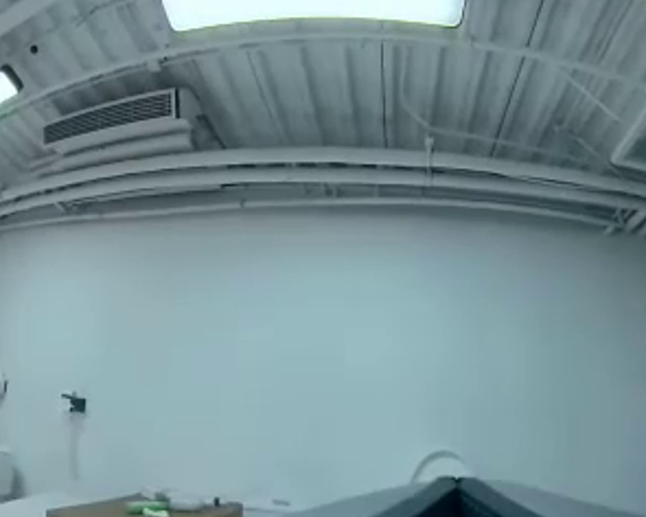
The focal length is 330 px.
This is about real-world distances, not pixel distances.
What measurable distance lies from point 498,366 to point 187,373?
183.8cm

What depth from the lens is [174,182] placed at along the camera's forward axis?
226.8cm

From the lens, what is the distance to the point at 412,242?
2.058 meters

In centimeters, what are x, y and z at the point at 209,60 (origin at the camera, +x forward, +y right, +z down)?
(187.3, -69.0, -110.3)

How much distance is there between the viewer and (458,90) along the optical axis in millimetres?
1687

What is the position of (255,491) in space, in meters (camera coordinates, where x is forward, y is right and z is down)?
(1.602, -0.449, 1.214)

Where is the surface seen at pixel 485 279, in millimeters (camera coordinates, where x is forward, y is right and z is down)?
(1837, 962, 107)

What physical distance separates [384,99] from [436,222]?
32.30 inches

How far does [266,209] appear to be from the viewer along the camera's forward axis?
7.908 ft

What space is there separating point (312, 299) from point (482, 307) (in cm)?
102.2

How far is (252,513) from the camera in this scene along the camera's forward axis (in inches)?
54.07

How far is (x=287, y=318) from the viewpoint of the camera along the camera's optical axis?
2005mm

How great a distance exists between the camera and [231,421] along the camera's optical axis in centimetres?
180.9

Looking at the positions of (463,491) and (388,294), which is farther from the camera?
(388,294)

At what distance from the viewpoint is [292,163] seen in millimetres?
2094

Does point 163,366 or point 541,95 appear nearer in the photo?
point 541,95

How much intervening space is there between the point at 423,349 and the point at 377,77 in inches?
60.20

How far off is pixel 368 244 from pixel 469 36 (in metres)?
1.284

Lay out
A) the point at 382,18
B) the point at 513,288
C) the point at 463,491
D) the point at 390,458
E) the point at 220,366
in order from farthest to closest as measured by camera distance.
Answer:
the point at 220,366, the point at 513,288, the point at 390,458, the point at 382,18, the point at 463,491

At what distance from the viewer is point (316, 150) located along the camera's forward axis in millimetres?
1885

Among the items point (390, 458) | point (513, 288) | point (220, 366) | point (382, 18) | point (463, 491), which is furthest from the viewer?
point (220, 366)

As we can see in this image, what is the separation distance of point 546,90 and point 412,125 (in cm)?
81.3

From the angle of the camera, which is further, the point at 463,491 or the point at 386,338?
the point at 386,338
